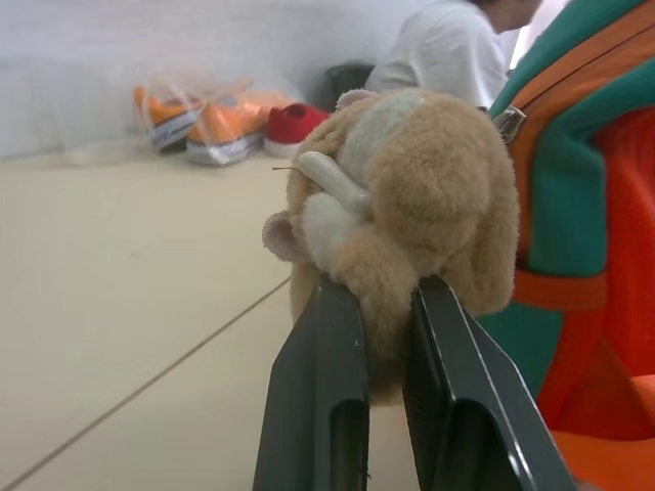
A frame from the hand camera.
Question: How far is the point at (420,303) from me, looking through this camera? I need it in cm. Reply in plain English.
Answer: Around 7.1 centimeters.

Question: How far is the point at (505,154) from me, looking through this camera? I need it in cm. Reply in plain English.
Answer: Around 8.5 centimeters.

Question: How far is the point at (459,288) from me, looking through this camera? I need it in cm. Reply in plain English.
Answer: Around 9.2 centimeters.

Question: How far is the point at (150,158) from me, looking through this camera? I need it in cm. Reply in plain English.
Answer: Around 48.7 centimeters.

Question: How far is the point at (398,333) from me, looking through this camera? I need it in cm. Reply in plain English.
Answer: Around 7.2 centimeters.

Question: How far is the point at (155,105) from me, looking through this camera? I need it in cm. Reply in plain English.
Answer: Around 54.8 centimeters.

